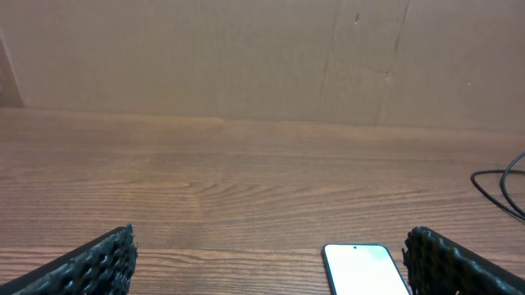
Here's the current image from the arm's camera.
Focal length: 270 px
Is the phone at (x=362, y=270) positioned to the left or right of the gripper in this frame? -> Right.
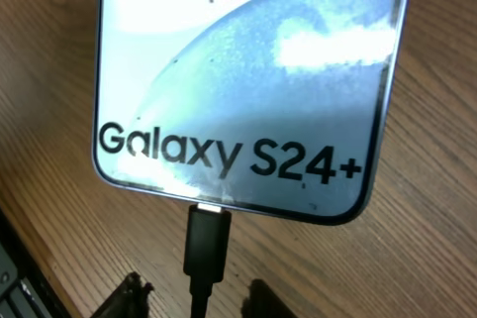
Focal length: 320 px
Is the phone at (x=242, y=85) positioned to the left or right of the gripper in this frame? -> Right.
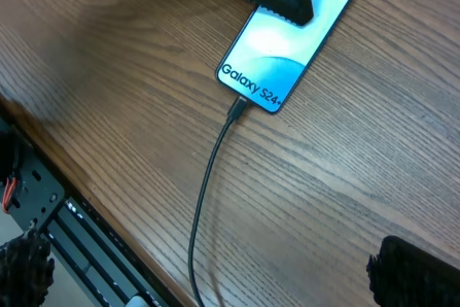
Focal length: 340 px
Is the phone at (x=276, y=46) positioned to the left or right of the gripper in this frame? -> Right.
